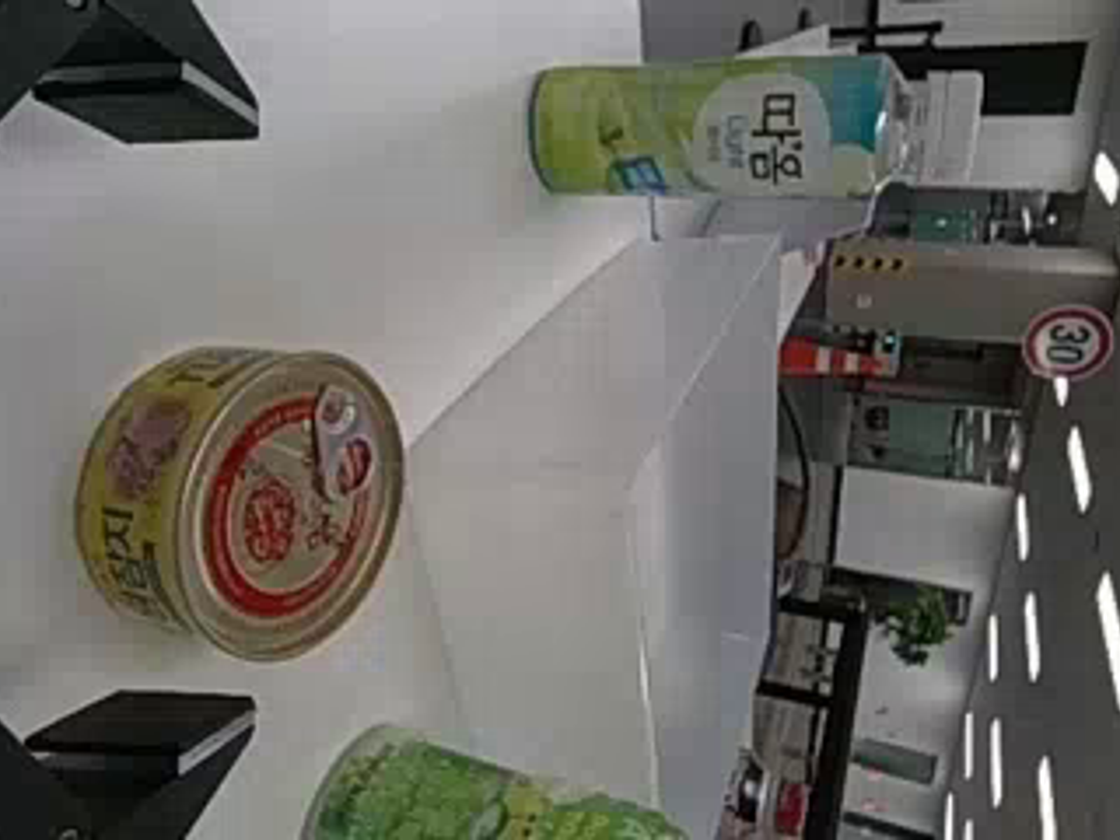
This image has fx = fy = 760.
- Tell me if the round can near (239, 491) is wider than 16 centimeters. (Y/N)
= N
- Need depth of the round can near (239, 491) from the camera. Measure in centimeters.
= 17.2
